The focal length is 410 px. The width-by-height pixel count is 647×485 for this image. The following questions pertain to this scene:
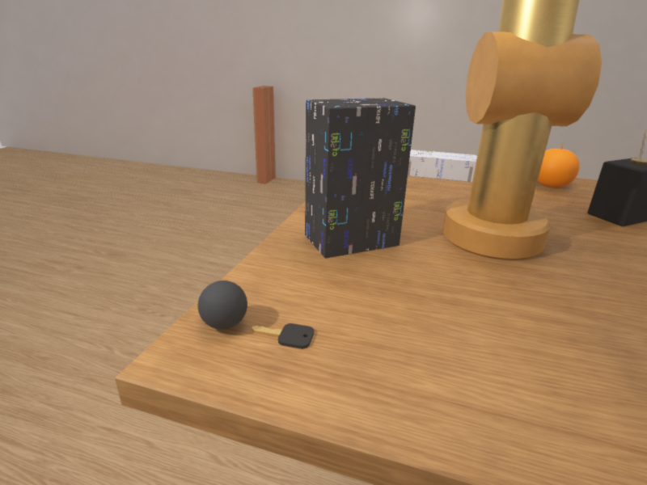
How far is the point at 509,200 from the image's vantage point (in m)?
0.461

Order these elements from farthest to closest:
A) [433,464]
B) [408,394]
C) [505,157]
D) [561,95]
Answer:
[505,157] → [561,95] → [408,394] → [433,464]

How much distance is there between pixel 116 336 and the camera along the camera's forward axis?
162.4 cm

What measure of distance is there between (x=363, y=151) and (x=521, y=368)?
0.243m

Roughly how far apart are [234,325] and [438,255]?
25.2cm

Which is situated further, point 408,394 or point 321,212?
point 321,212

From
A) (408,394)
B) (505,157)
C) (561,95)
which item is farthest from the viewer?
(505,157)

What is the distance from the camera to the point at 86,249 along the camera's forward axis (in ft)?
7.494

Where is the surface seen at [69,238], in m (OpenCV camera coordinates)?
(-1.479, -0.026, 2.407)

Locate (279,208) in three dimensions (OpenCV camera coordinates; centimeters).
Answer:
(-31.0, -23.6, 291.5)

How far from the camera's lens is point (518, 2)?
0.398 m

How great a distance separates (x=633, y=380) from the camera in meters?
0.302

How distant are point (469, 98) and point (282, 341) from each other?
0.344m

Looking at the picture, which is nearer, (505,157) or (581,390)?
(581,390)

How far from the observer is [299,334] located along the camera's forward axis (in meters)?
0.335

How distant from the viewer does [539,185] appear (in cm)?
72.9

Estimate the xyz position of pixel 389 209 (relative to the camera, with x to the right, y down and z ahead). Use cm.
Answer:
(7.4, -3.7, 46.6)

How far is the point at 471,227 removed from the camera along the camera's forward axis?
1.538ft

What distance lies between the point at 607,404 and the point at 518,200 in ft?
0.788

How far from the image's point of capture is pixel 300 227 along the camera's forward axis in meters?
0.536

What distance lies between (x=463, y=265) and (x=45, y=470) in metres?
1.266

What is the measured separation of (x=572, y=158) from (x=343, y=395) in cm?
61.7
